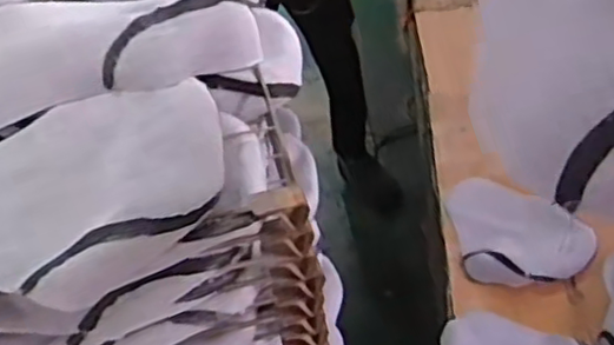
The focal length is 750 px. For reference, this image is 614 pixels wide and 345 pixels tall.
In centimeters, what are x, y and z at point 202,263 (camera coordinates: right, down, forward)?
(-8.0, 7.0, 58.5)

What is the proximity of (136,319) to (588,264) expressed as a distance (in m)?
0.796

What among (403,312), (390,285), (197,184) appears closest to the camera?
(197,184)

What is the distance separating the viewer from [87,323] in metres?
0.554

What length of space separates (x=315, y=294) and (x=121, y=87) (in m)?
0.230

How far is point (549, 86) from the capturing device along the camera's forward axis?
0.274 m

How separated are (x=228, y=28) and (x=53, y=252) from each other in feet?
0.726

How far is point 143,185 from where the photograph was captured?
0.537 meters

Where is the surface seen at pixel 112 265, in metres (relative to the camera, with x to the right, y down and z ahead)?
(-0.130, 0.063, 0.521)

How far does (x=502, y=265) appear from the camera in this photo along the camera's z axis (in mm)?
1151

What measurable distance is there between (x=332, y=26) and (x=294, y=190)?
4.802ft

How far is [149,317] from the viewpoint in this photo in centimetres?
57.1

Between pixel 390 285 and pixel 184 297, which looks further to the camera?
pixel 390 285

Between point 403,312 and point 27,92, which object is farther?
point 403,312

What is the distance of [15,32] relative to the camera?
0.662 meters

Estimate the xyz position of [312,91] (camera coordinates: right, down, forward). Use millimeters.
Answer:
(21, -257, 2385)

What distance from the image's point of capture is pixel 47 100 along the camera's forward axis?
2.123 feet

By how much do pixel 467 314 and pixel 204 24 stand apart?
0.685 meters

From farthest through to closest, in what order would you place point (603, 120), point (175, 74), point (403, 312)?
point (403, 312), point (175, 74), point (603, 120)

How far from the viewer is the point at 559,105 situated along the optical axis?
272 millimetres

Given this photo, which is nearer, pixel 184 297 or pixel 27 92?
pixel 184 297

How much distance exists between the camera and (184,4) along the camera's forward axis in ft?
2.008

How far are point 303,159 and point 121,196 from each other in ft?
0.956
